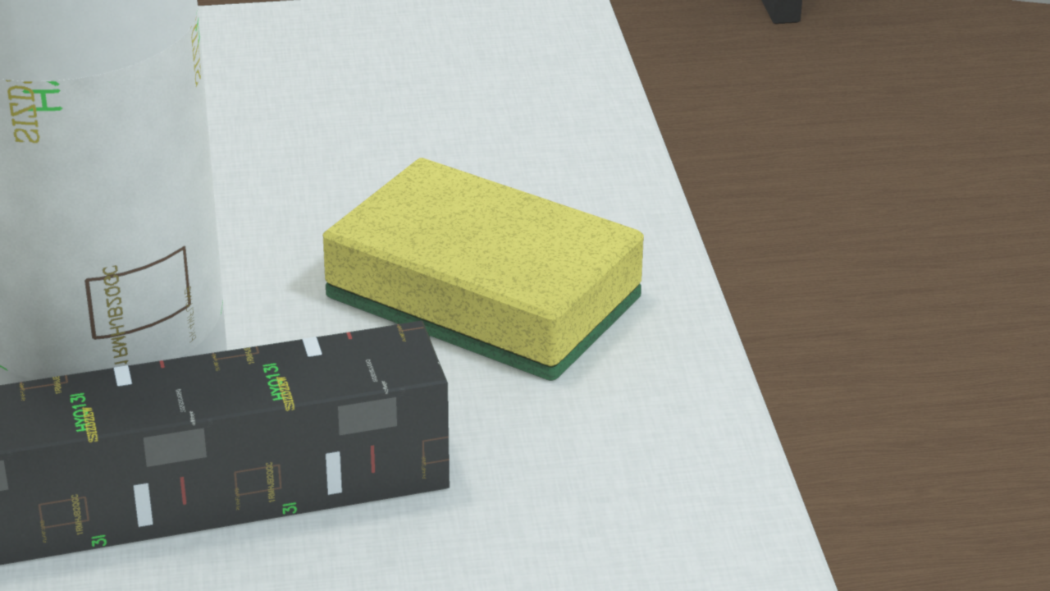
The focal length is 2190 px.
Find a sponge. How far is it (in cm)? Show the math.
Position in the image: (485, 267)
Opposite edges: (339, 219), (622, 314)
Size in the image = √((622 - 339)² + (314 - 219)²) = 299 px
True size ≈ 11.3 cm
Distance from the camera = focal length · true size / size in the image = 2190 · 11.3 / 299 = 82.8 cm
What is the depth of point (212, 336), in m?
0.757
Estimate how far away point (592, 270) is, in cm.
80.5
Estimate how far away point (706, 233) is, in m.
2.472
